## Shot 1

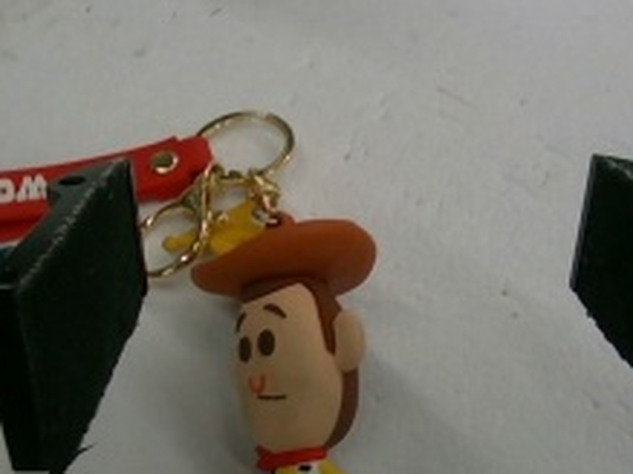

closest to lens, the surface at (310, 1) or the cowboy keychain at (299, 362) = the cowboy keychain at (299, 362)
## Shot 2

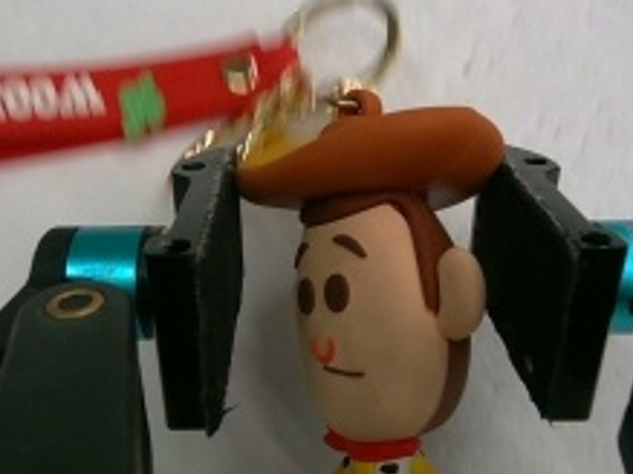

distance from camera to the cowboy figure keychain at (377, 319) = 9 cm
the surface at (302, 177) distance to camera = 10 cm
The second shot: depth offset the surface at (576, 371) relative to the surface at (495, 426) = -2 cm
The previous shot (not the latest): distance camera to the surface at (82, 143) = 18 cm
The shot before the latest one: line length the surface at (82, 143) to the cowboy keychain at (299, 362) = 10 cm
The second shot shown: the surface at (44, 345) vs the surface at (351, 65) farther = the surface at (351, 65)
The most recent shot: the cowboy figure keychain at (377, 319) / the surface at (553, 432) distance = 4 cm
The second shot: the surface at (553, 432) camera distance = 10 cm
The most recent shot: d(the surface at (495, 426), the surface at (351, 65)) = 8 cm
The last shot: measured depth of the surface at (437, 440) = 10 cm
